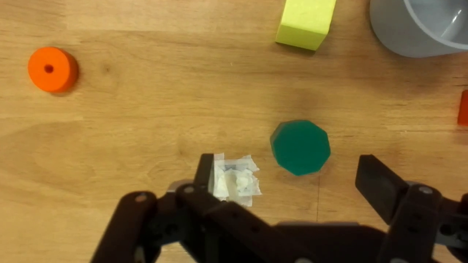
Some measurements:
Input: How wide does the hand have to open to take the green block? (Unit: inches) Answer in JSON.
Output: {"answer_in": 1.5}
